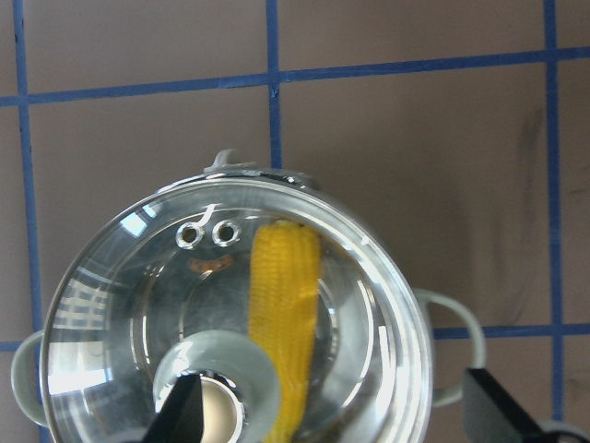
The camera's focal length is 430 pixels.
The forward offset of the corn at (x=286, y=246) from the gripper's fingertips along the gripper's pointing direction is 0.13m.
For the arm to point straight at the corn, its up/down shift in the gripper's own frame is 0.03m up.
For alignment with the corn, the direction of travel is left.
